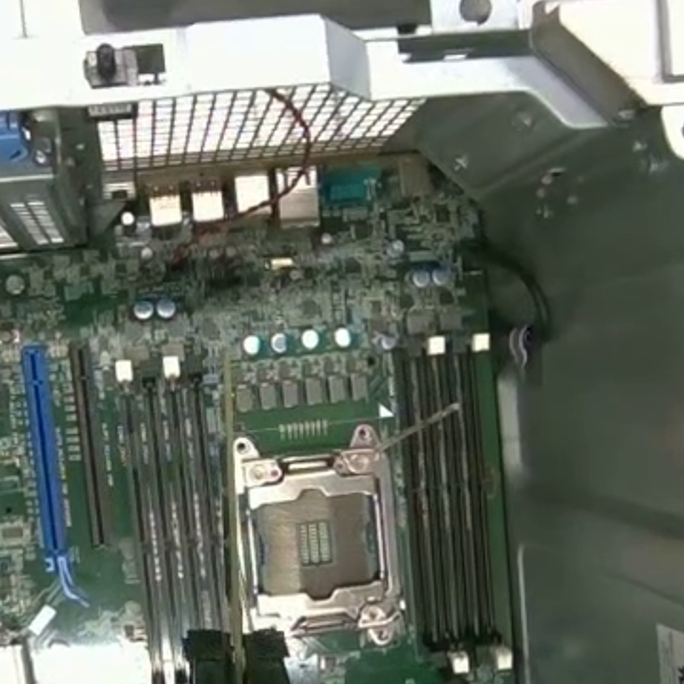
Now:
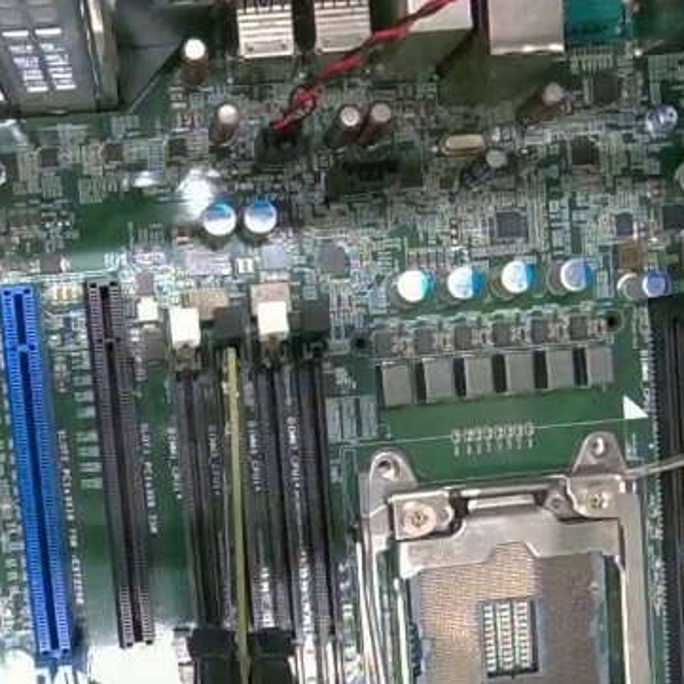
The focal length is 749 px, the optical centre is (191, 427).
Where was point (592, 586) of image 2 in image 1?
[361, 512]
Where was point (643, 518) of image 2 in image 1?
[391, 474]
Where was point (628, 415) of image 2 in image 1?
[381, 415]
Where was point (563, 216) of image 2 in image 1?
[341, 302]
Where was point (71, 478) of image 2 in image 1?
[63, 454]
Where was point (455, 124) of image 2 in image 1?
[278, 251]
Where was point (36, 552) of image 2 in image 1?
[44, 496]
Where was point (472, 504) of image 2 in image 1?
[291, 466]
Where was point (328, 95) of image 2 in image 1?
[205, 237]
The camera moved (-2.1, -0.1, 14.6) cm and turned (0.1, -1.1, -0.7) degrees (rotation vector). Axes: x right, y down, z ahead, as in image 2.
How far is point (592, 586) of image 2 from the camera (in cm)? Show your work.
Same point in image 1: (361, 512)
Lens distortion: small
With the camera's turn undone = (361, 512) rotated by (-0.1, 1.1, 0.7) degrees = (375, 516)
Parallax in x = 375 - 592 = -217 px
Pixels from centre = 375 - 191 = 184 px
Depth = (focal length * move right - pixels from centre * move ahead) / parallax = (749 * (-2.1) - 184 * 14.6) / (-217) = (-1572.9 - 2686.4) / (-217) = -4259.3 / (-217) = 19.6 cm
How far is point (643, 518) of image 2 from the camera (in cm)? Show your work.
Same point in image 1: (391, 474)
Lens distortion: small
With the camera's turn undone = (391, 474) rotated by (-0.1, 1.1, 0.7) degrees = (406, 478)
Parallax in x = 406 - 643 = -237 px
Pixels from centre = 406 - 191 = 215 px
Depth = (focal length * move right - pixels from centre * move ahead) / parallax = (749 * (-2.1) - 215 * 14.6) / (-237) = (-1572.9 - 3139) / (-237) = -4711.9 / (-237) = 19.9 cm
